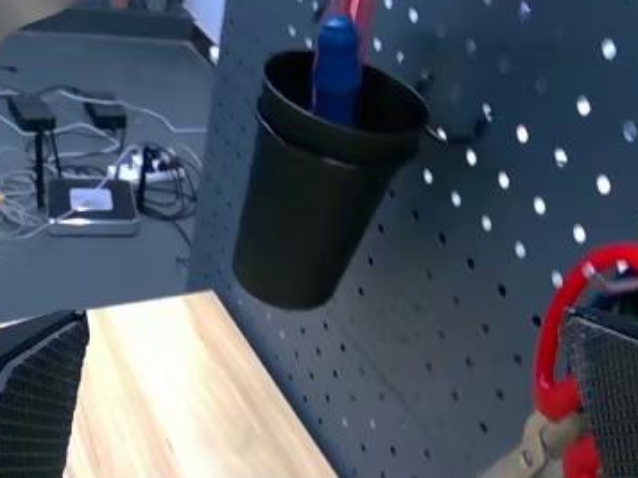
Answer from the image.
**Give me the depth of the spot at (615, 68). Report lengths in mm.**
264 mm

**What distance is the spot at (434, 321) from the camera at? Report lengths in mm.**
372 mm

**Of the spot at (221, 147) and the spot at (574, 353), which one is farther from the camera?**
the spot at (221, 147)

